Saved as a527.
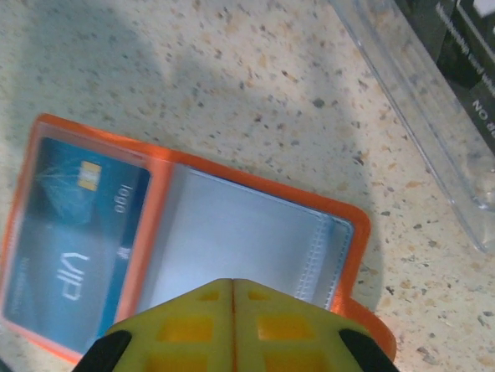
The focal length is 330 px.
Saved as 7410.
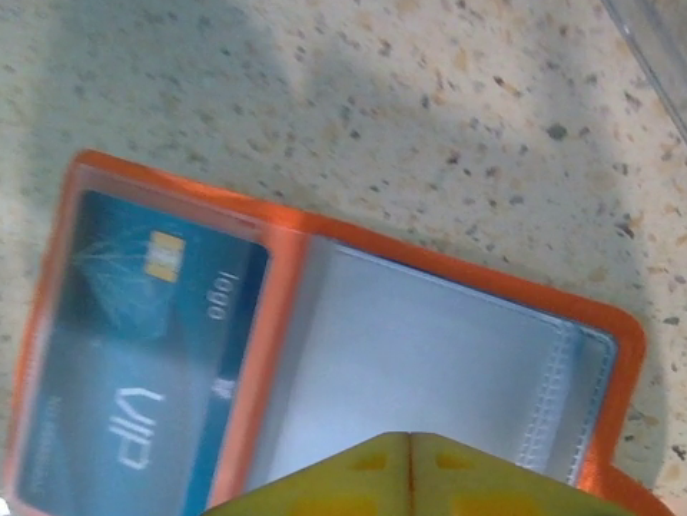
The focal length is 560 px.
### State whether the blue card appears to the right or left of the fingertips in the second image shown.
left

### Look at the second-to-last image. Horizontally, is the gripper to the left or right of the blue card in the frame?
right

